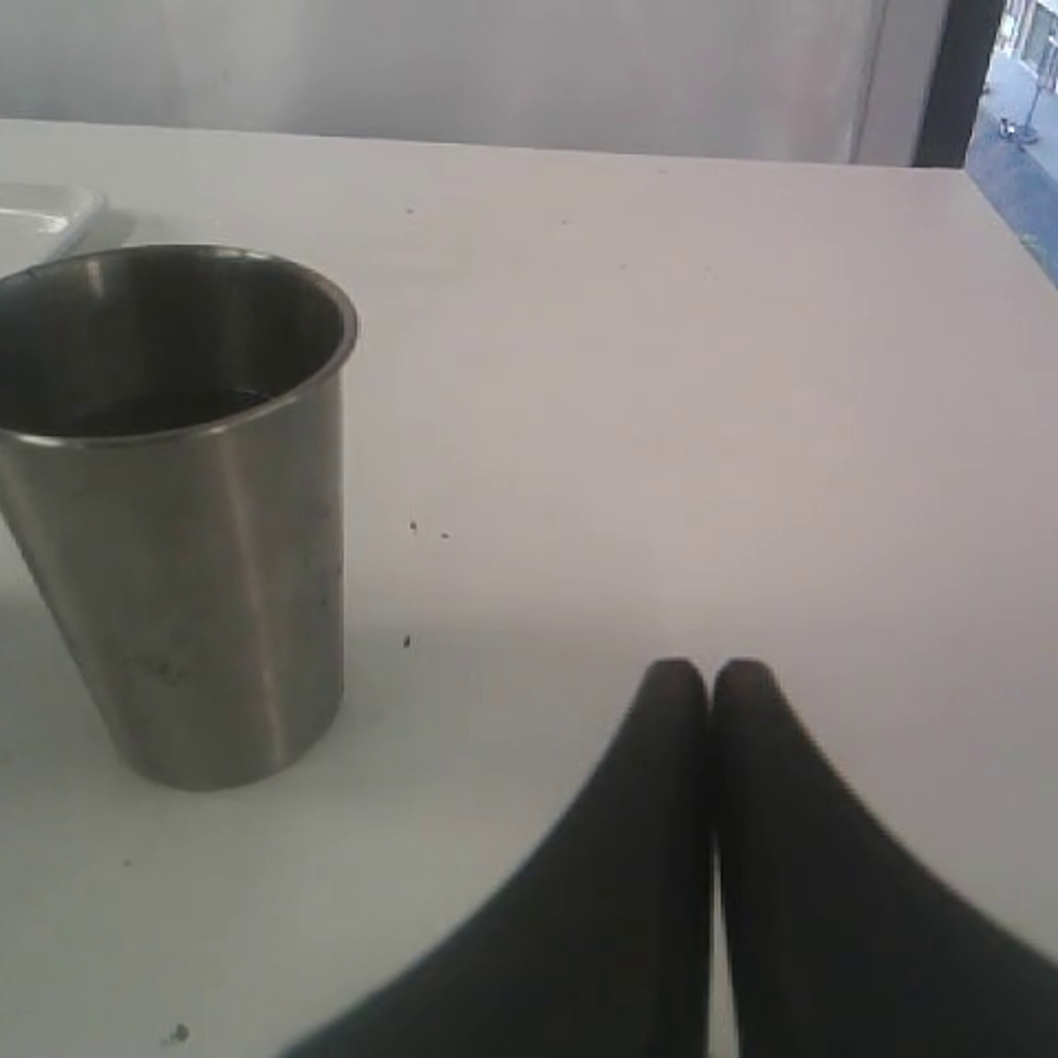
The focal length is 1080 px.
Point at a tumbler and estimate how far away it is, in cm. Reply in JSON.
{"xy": [168, 508], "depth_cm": 23.6}
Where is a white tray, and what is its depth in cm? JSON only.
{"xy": [27, 221], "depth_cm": 57.3}
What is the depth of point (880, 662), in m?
0.359
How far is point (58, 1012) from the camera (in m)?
0.250
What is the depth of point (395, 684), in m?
0.336
